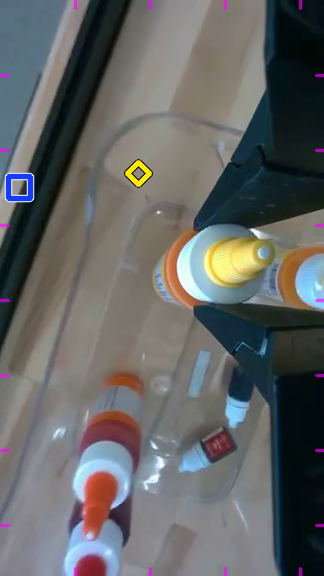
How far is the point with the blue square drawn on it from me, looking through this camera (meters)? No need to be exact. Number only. 0.21
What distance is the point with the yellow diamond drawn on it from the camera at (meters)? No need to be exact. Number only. 0.22
